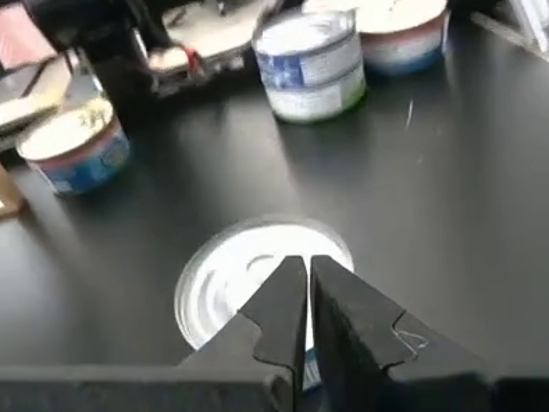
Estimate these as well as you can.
1. How far back from the lens is pixel <502, 173>? Tell me briefly.
About 274 millimetres.
2. what depth is pixel <32, 242> at
Answer in a sentence.
The camera is 339 millimetres from pixel <32, 242>.
3. How far back from the lens is pixel <463, 130>? Tell me briefly.
Roughly 314 millimetres.
4. What is the depth value of pixel <300, 13>? Tell me briefly.
383 millimetres.
5. How far is pixel <15, 338> away from pixel <502, 173>? Tell me briefly.
Roughly 311 millimetres.
